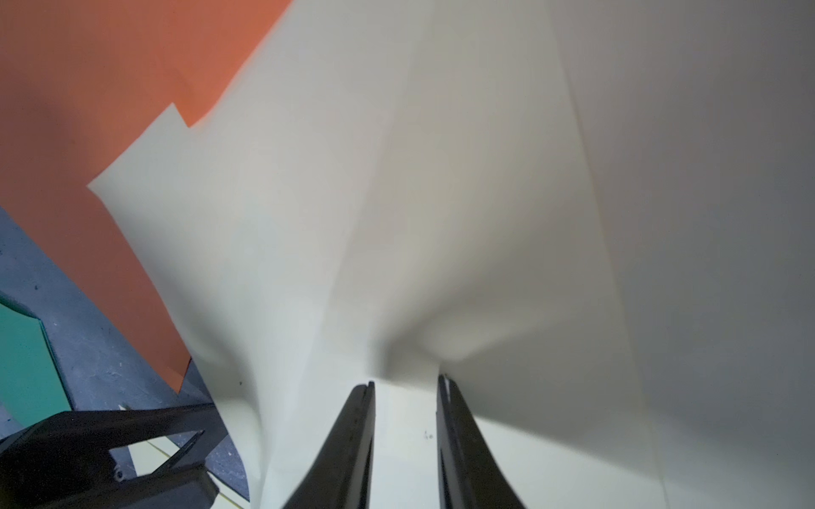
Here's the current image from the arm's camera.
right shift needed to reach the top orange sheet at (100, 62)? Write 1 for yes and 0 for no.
0
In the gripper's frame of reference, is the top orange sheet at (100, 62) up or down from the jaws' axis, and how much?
10 centimetres up
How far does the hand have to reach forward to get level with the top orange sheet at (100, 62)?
7 centimetres
